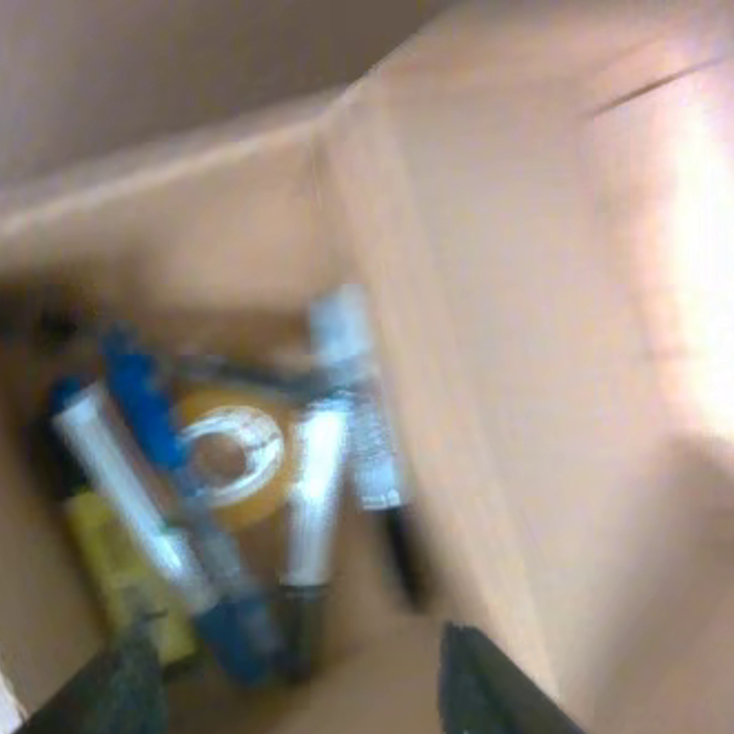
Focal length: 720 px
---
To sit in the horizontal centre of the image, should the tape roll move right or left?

right

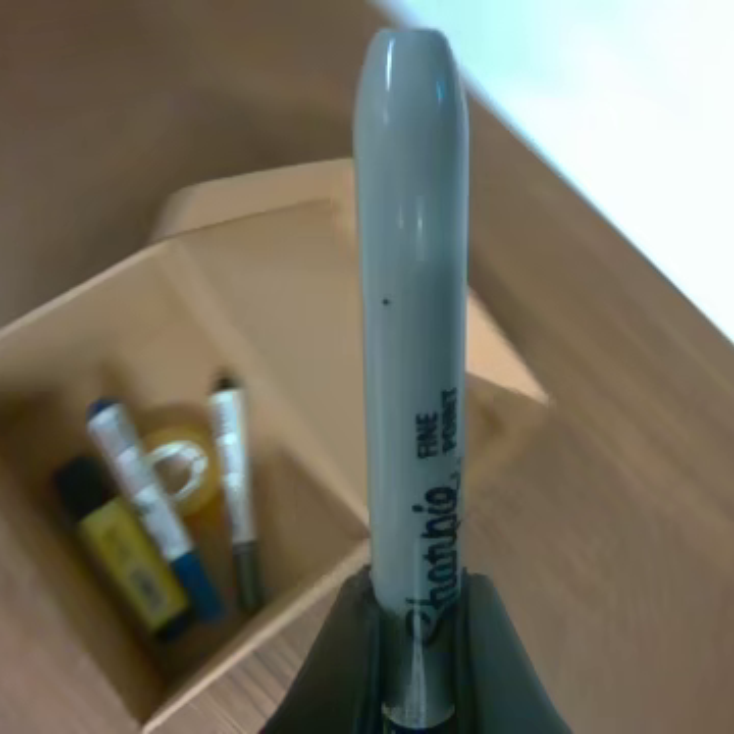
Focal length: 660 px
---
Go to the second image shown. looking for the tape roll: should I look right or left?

left

